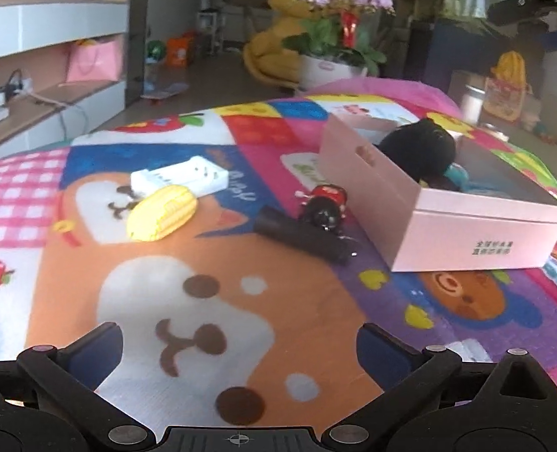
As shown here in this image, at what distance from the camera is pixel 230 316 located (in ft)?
0.669

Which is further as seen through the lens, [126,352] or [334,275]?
[334,275]

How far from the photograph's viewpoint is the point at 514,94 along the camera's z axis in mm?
1678

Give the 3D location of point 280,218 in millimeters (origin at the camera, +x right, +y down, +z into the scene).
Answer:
(1, -5, 268)

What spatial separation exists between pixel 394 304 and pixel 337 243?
2.31 inches

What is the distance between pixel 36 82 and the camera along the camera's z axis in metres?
1.572

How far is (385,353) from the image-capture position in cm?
11.4

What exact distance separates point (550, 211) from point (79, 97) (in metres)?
1.906

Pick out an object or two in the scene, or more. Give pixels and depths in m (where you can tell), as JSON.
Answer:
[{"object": "black cylinder", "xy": [302, 238], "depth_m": 0.263}, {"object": "white charger", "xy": [179, 178]}, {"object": "black plush toy", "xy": [417, 150], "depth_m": 0.351}, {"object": "yellow corn toy", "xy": [162, 211], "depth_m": 0.244}, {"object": "pink box", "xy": [473, 226], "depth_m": 0.253}]

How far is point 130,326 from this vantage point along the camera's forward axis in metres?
0.183

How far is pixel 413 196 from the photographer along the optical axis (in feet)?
0.785

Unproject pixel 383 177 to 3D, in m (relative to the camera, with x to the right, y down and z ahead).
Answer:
(0.080, -0.036, 0.276)

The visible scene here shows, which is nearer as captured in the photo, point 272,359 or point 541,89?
point 272,359

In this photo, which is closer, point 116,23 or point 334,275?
point 334,275

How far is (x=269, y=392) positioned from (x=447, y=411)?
0.115 metres

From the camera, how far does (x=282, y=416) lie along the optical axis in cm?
15.4

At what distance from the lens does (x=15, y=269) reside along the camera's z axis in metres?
0.197

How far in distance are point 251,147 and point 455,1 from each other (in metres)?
2.688
